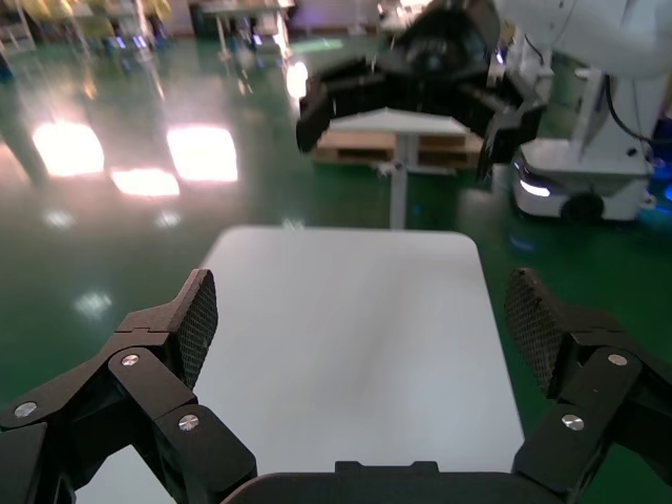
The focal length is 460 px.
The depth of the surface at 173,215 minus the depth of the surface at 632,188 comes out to 0.40 m.
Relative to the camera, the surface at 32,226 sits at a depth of 2.35 m.
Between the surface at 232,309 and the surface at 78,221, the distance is 2.08 m.
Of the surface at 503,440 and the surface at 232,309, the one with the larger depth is the surface at 232,309.
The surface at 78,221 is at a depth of 2.41 m.
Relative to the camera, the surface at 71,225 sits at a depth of 2.38 m.
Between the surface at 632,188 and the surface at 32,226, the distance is 2.97 m.
